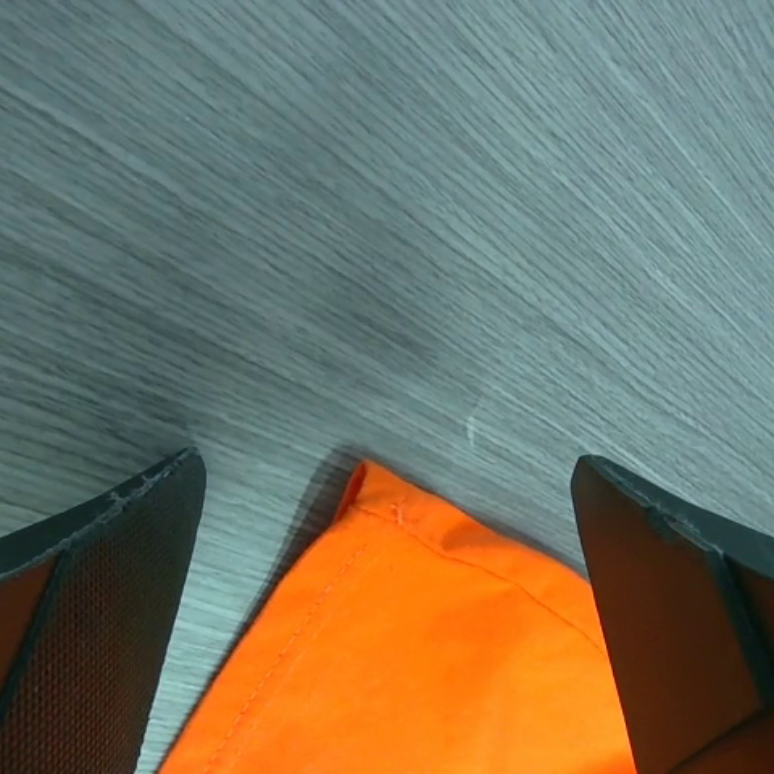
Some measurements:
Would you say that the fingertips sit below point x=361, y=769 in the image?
No.
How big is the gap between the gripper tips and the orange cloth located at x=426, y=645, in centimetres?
8.2 centimetres.
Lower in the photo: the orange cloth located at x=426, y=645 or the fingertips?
The orange cloth located at x=426, y=645.
